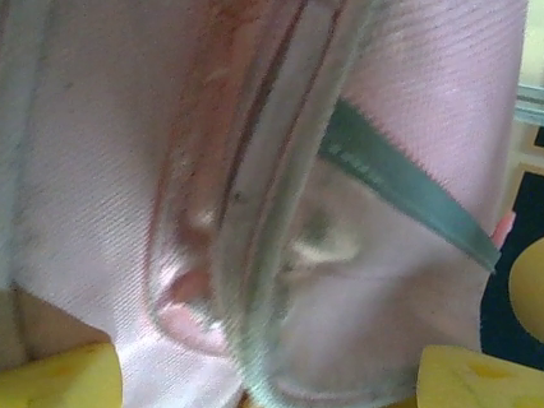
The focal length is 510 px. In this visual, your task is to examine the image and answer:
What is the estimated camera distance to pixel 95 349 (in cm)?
8.7

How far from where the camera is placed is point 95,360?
8.4cm

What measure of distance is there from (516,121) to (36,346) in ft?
2.78

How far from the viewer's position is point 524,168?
782 millimetres

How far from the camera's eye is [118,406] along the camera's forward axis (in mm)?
93

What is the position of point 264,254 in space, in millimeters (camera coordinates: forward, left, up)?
(73, 1, -7)

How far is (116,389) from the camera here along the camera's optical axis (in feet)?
0.30

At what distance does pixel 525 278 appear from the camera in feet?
2.45

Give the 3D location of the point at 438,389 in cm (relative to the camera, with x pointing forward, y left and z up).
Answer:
(8.6, -2.8, -3.1)

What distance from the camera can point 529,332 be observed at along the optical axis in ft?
2.39

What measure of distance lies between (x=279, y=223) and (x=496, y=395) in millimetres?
40

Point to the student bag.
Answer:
(173, 130)

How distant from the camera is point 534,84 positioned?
76.7 cm
